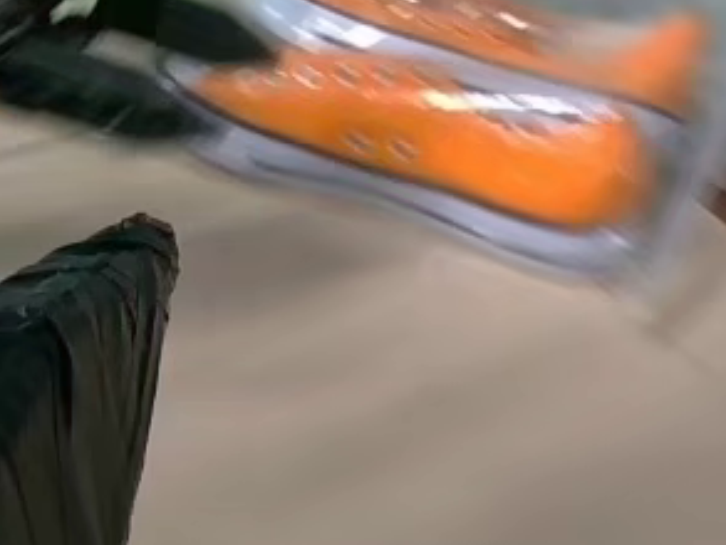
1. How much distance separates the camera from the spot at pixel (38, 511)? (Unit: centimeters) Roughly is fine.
Around 7 cm
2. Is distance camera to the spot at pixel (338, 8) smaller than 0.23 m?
No
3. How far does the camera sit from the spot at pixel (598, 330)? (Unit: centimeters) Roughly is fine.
Around 38 cm
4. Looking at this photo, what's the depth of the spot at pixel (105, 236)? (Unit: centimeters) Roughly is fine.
Around 10 cm
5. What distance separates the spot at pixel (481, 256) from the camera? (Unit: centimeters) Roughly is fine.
Around 42 cm
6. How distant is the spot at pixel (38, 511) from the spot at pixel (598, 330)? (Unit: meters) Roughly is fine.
Around 0.34 m
